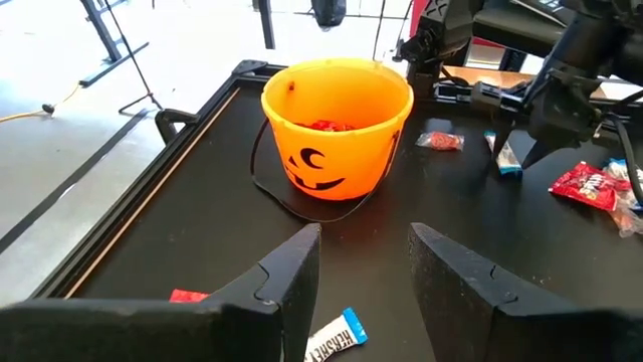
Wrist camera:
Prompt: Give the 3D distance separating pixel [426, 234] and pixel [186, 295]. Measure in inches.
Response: 12.7 inches

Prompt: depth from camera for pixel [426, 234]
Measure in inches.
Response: 3.6 inches

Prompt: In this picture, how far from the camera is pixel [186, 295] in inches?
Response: 13.5 inches

